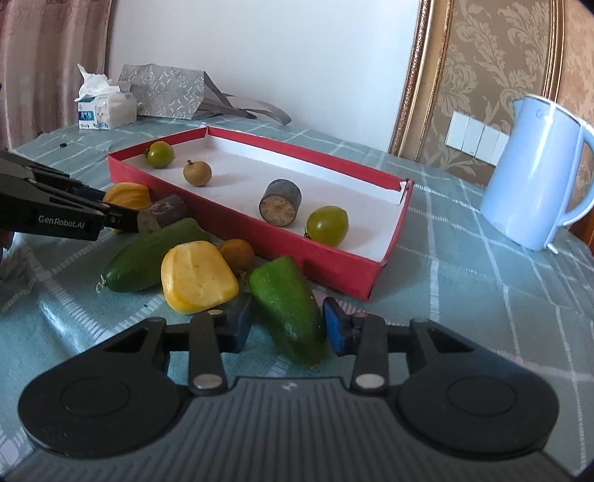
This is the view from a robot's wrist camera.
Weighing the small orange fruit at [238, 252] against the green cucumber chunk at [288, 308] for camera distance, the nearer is the green cucumber chunk.
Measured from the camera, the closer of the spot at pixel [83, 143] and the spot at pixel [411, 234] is the spot at pixel [411, 234].
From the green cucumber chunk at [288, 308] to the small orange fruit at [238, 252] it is 6 centimeters.
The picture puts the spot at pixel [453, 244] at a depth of 28 centimeters.
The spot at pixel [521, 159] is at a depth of 30 centimeters.
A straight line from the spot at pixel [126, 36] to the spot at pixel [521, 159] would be 140 centimeters long.
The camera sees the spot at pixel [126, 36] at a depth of 82 centimeters.
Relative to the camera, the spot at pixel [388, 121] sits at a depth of 68 centimeters.
